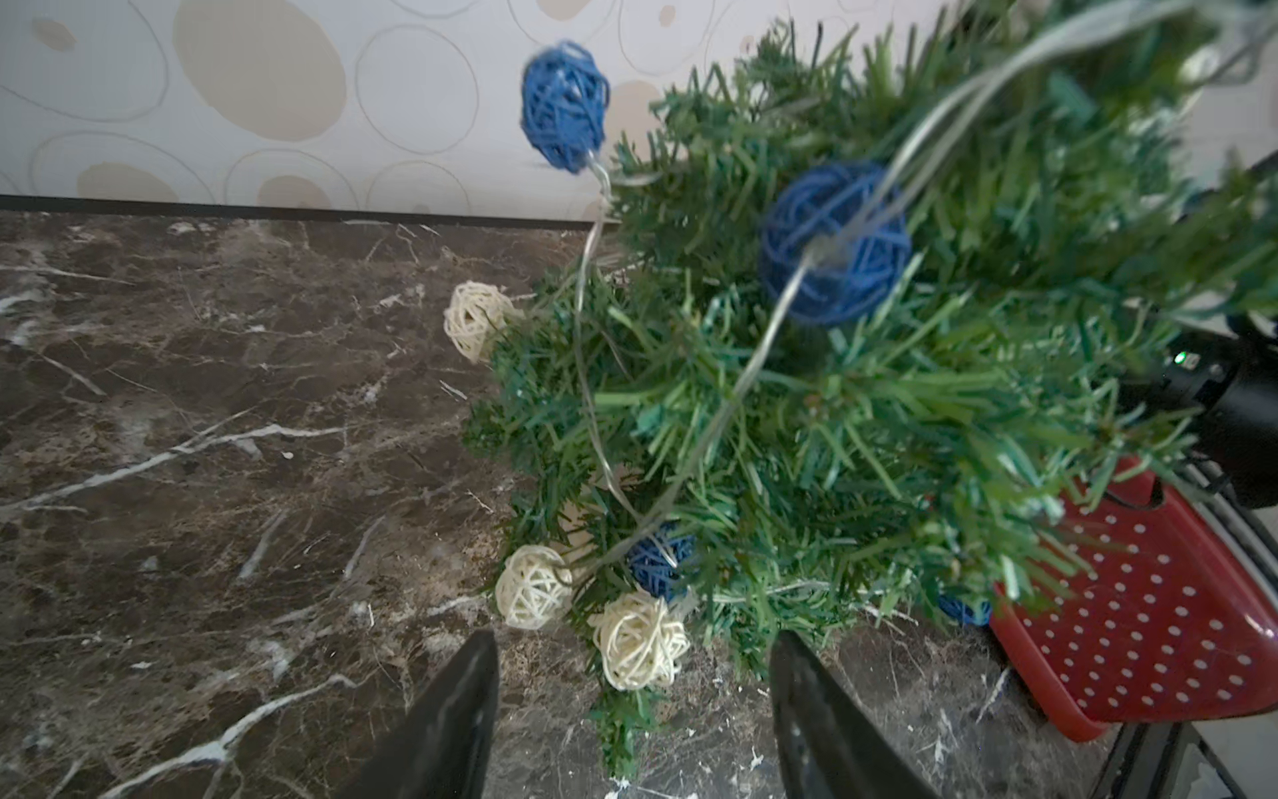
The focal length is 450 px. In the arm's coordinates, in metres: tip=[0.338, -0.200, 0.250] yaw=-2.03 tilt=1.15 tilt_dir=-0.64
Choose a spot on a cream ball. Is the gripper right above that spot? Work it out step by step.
Cream ball: at (639, 646)
Where the gripper would land: (490, 720)
Error right in the image ~ 0.022 m
Error up in the image ~ 0.011 m
Image right, in the arm's axes = (cos(yaw), sin(yaw)) = (cos(-2.03), sin(-2.03)) = (-0.443, -0.896)
Image up, in the arm's axes = (-sin(yaw), cos(yaw)) = (0.896, -0.443)
Move = error right * image right + error up * image up = 0.022 * (-0.443, -0.896) + 0.011 * (0.896, -0.443) = (0.000, -0.025) m
New position = tip + move = (0.338, -0.200) + (0.000, -0.025) = (0.338, -0.225) m
Length of the move = sqrt(0.000**2 + (-0.025)**2) = 0.025 m
Lined up (within 0.02 m)? 0.025 >= 0.02, so no
